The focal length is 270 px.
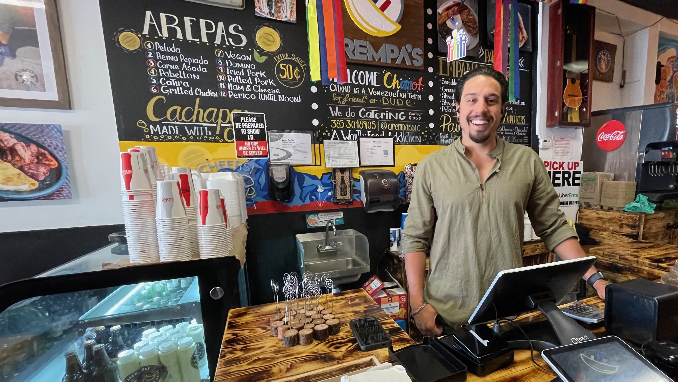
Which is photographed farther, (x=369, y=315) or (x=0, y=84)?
(x=0, y=84)

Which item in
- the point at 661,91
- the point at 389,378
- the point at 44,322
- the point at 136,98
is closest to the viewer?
the point at 389,378

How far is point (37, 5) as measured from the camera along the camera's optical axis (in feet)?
5.76

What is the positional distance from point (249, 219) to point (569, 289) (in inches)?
82.9

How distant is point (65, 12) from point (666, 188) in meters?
5.44

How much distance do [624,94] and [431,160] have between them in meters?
4.09

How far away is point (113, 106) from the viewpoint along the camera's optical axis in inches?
77.5

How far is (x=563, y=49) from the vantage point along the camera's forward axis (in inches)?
117

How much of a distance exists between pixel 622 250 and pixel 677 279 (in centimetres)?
132

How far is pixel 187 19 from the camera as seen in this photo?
2070mm

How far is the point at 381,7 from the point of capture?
8.16 ft

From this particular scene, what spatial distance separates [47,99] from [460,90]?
8.73 ft

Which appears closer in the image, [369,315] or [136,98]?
[369,315]

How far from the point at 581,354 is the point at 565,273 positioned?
242mm

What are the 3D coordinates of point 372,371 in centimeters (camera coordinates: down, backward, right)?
(48, -71, 9)

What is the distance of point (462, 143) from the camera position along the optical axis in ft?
4.94

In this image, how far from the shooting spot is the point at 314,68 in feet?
6.81

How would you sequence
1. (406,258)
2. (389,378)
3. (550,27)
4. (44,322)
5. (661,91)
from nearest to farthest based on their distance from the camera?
(389,378) → (44,322) → (406,258) → (550,27) → (661,91)

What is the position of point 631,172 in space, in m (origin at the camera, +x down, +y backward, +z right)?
(-0.19, -2.78, 3.03)

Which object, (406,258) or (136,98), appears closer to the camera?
(406,258)

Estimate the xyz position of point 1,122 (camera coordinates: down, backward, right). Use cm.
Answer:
(-45, -175, -220)

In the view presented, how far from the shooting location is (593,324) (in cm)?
111

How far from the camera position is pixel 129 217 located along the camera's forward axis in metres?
0.97
